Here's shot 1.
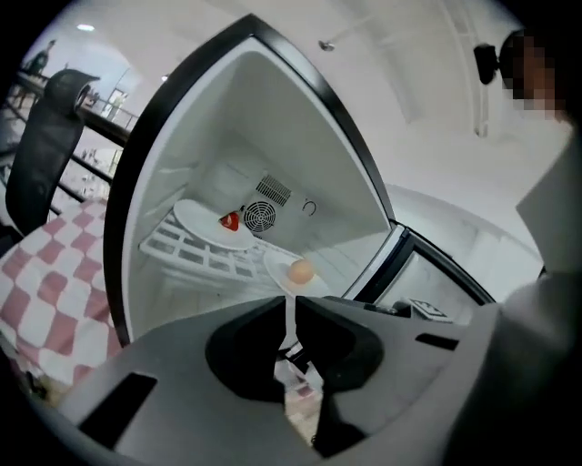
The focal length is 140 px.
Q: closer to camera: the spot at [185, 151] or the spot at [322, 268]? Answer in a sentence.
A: The spot at [185, 151] is the nearer one.
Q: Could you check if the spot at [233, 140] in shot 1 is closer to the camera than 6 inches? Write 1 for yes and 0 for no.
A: 0
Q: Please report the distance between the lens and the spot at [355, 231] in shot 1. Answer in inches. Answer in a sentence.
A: The camera is 12.6 inches from the spot at [355, 231] in shot 1.
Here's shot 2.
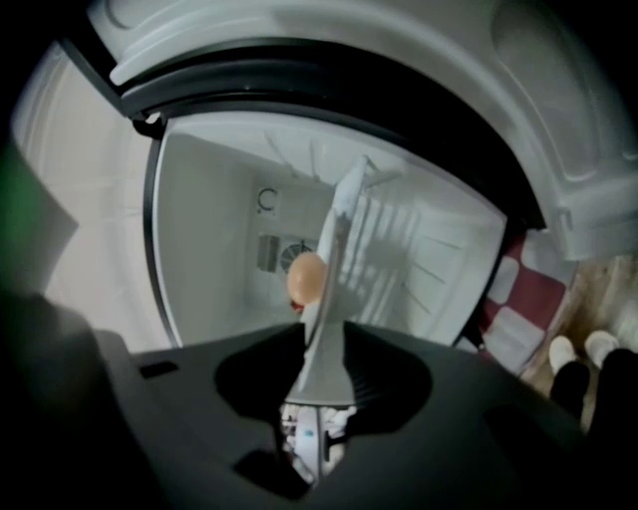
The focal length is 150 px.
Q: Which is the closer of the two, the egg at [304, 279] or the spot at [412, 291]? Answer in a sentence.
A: The egg at [304, 279] is closer.
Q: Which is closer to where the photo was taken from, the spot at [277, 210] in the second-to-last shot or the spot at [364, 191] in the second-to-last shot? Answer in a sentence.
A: It looks like the spot at [364, 191] in the second-to-last shot is nearer.
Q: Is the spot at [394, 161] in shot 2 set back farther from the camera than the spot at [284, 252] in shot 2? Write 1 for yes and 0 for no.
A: 0
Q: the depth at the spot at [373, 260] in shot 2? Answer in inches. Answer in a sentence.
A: It's roughly 13.6 inches from the lens.
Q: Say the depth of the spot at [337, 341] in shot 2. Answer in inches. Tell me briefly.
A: 13.0 inches, roughly.
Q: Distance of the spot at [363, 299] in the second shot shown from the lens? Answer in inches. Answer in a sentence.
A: The camera is 14.8 inches from the spot at [363, 299] in the second shot shown.
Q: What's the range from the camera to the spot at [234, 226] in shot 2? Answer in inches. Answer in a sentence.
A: The depth is 10.2 inches.
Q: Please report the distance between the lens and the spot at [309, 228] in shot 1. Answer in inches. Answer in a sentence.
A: It's about 16.8 inches away.
